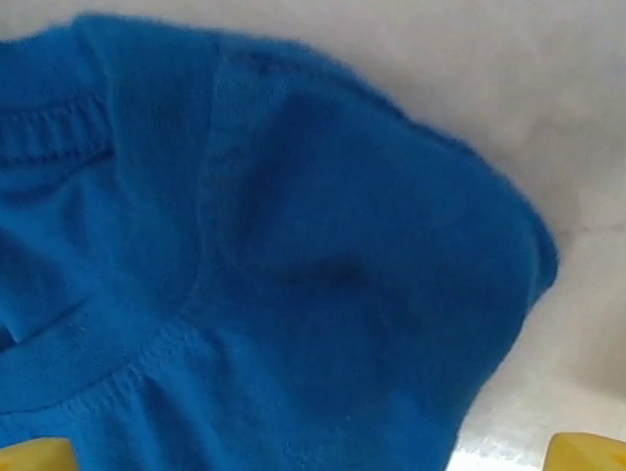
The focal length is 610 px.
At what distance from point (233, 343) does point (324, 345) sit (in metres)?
0.019

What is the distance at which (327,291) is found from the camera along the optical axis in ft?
0.395

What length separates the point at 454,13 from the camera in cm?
10.1

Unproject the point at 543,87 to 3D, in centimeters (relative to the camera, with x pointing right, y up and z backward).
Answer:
(3.7, 2.4, -9.8)

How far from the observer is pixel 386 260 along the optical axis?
116mm

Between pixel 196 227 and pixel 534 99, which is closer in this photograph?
pixel 534 99

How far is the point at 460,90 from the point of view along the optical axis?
10.3 cm

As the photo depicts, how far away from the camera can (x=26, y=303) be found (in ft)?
0.444

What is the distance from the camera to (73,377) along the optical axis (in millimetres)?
137

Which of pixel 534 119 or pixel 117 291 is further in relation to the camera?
pixel 117 291

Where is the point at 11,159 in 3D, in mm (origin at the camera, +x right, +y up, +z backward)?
(-63, 16, -125)

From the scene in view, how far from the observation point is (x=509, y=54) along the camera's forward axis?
0.325 feet

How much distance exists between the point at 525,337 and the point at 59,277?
0.098m

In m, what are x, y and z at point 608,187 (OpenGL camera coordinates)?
(0.047, 0.008, -0.098)

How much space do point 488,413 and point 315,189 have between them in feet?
0.174

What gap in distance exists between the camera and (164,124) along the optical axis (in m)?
0.119

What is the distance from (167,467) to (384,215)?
78 millimetres

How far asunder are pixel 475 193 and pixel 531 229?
0.036 feet

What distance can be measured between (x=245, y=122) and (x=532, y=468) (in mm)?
84

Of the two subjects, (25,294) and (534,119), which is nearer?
(534,119)

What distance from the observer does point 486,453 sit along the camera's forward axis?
0.378 ft
